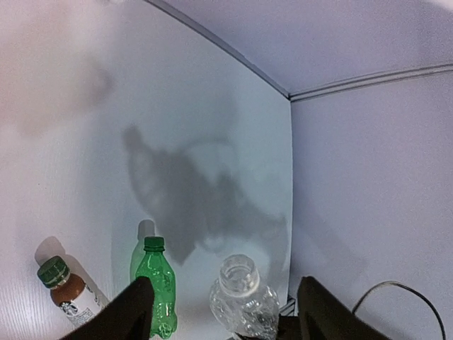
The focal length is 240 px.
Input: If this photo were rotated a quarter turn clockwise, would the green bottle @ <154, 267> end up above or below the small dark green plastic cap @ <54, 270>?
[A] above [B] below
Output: [B]
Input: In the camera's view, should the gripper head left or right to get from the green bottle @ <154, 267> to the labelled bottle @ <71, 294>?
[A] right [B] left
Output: [B]
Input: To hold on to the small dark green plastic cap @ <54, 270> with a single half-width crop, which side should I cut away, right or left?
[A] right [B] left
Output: [A]
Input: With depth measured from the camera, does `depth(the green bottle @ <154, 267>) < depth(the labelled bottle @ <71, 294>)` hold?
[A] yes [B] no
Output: [B]
